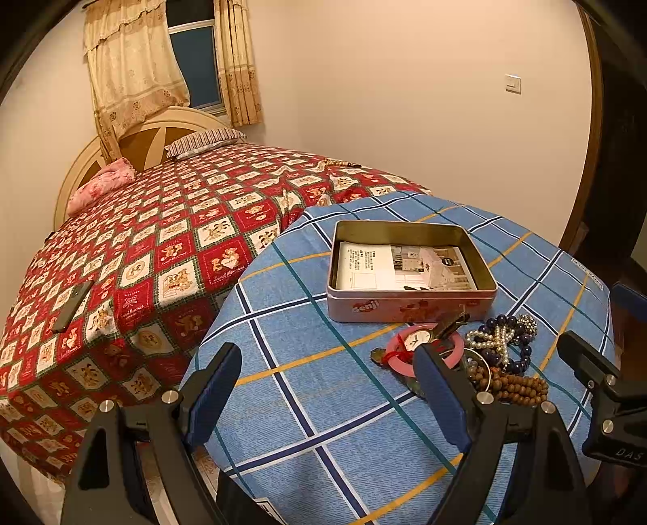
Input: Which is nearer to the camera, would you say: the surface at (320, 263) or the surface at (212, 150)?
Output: The surface at (320, 263).
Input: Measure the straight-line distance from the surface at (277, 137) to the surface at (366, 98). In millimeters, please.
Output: 1089 millimetres.
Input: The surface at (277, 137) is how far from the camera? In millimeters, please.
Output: 2175 millimetres.
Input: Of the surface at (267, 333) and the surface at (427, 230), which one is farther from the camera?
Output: The surface at (427, 230).
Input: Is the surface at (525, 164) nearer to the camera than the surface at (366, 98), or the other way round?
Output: The surface at (525, 164).
